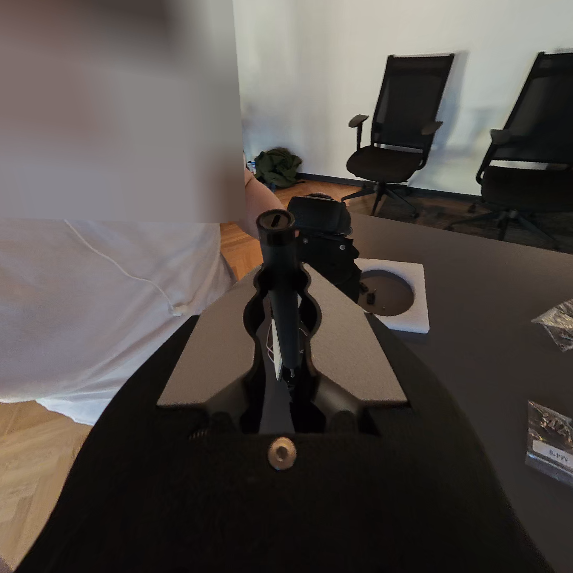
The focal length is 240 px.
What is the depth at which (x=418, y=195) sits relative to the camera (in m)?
2.33

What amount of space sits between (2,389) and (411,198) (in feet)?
8.95

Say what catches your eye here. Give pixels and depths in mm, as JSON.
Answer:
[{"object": "white shirt", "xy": [93, 294], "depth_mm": 236}, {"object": "black screwdriver", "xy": [280, 279], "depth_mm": 123}]

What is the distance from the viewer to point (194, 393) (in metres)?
0.07

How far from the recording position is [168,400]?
0.06m

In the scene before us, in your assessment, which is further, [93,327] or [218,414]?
[93,327]

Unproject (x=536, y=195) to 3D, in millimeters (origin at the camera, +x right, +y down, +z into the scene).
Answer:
(1455, -528, 1397)

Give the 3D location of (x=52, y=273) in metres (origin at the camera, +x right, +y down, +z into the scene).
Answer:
(-0.203, -0.012, 0.209)

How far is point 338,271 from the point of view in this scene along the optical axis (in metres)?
0.25

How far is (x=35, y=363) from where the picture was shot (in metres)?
0.21

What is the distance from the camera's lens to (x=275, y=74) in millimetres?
2170

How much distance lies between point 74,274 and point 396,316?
0.36 meters

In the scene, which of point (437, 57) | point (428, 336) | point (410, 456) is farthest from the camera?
point (437, 57)

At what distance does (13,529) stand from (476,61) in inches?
140.20

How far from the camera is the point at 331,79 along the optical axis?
6.575ft

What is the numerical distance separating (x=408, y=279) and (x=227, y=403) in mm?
356

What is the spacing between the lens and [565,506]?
19.9 cm
